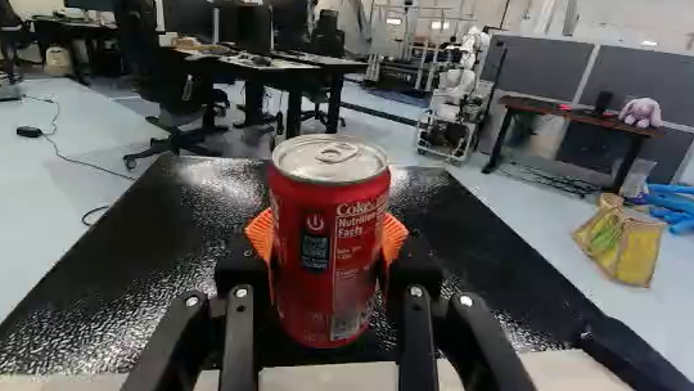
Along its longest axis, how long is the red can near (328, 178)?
Judging from the image, the red can near (328, 178) is about 11.6 centimeters long.

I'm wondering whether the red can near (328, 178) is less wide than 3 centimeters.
No.

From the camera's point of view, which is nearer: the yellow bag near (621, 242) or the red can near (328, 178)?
The nearer to the camera, of the yellow bag near (621, 242) and the red can near (328, 178), is the red can.

